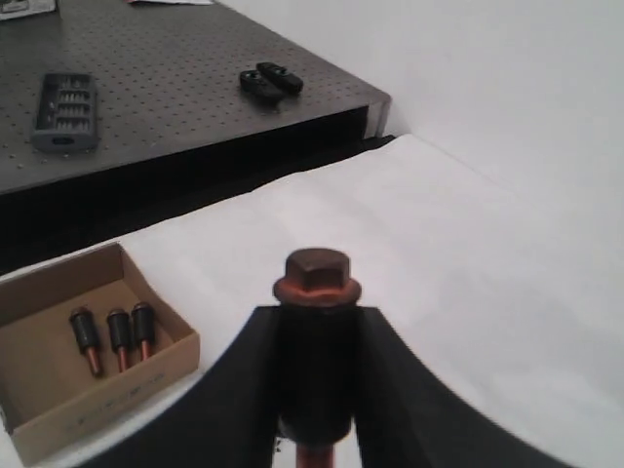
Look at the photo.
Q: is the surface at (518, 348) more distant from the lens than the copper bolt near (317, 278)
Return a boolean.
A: True
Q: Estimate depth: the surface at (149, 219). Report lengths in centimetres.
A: It's 59.5 centimetres away.
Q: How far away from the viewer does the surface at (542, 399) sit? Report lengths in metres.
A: Close to 0.472 metres.
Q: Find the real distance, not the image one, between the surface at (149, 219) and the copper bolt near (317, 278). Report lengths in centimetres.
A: About 52.8 centimetres.
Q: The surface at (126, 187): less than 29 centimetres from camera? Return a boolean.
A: False
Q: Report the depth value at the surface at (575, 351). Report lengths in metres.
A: The surface at (575, 351) sits about 0.523 metres away.
